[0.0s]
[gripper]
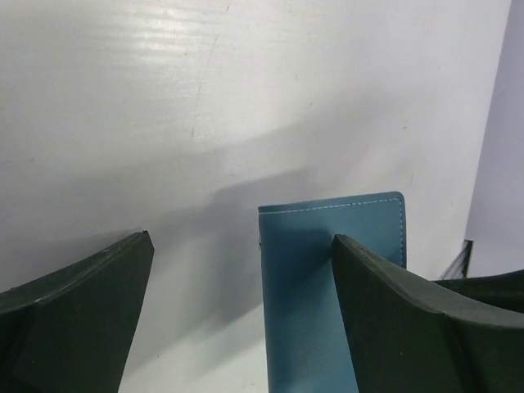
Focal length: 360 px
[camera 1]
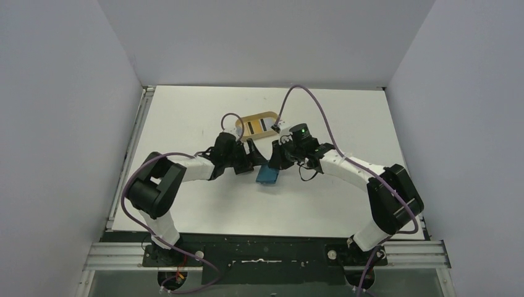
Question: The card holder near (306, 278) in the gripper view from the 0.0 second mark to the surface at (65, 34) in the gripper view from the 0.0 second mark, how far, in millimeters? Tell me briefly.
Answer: Roughly 127 mm in a straight line.

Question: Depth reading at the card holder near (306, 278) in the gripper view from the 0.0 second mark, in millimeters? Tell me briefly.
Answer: Roughly 153 mm.

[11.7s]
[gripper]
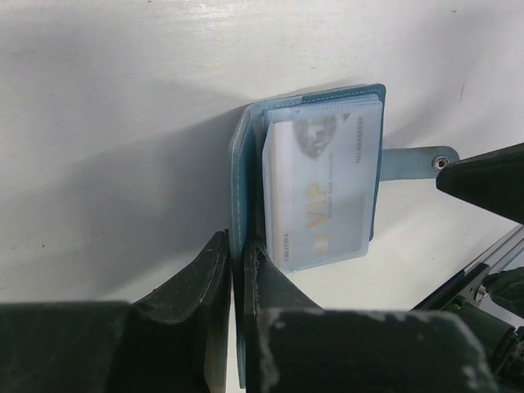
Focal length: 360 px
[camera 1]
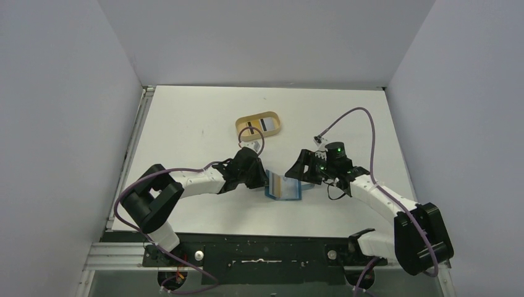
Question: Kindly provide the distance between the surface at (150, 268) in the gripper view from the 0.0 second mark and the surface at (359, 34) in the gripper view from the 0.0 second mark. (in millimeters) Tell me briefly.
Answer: Around 202 mm, point to point.

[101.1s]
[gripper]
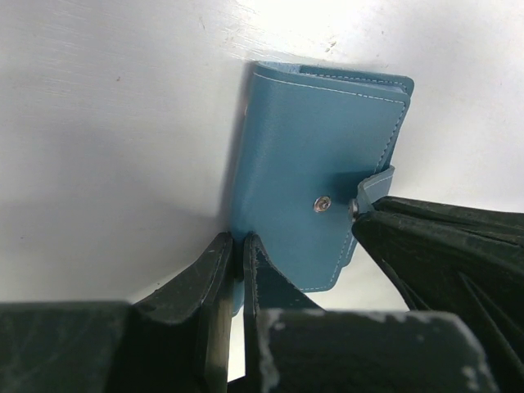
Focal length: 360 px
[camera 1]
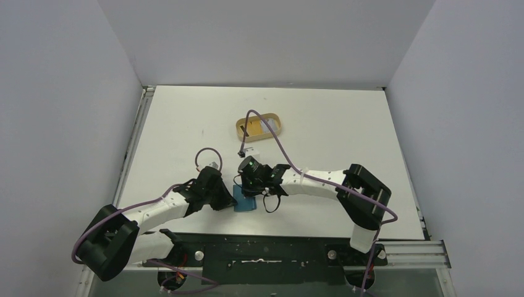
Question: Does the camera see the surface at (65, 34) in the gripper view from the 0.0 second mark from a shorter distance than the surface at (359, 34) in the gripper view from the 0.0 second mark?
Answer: yes

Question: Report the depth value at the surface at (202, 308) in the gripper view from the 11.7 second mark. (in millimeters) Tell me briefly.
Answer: Close to 72 mm.

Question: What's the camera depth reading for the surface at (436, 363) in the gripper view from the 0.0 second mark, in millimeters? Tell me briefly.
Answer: About 64 mm from the camera.

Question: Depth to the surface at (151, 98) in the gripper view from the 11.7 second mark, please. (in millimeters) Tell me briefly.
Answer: Close to 137 mm.

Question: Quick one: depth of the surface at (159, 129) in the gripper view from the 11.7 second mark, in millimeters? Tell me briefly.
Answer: Its depth is about 143 mm.

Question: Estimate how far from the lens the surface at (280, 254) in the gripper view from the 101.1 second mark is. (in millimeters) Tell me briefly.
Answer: I'd estimate 162 mm.

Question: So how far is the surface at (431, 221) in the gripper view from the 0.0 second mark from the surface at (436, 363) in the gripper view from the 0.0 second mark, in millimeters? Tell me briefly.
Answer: My estimate is 450 mm.

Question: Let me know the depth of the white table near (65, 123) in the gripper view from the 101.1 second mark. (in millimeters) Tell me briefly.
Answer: It's roughly 94 mm from the lens.

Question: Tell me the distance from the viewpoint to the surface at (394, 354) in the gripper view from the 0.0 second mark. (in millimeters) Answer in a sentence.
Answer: The surface at (394, 354) in the gripper view from the 0.0 second mark sits about 82 mm away.

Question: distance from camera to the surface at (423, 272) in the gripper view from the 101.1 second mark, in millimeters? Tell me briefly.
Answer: Approximately 116 mm.

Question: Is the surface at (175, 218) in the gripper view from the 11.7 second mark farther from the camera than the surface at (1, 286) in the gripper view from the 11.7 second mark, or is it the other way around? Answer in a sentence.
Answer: The surface at (175, 218) in the gripper view from the 11.7 second mark lies farther out.

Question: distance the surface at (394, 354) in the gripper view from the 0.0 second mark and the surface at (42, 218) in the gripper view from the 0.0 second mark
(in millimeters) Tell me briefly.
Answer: Around 116 mm, point to point.

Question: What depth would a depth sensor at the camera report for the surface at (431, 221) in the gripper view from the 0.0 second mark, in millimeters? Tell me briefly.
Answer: 472 mm or so.

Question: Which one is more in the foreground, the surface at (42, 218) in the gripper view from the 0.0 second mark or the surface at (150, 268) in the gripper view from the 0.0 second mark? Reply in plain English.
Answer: Closer: the surface at (42, 218) in the gripper view from the 0.0 second mark

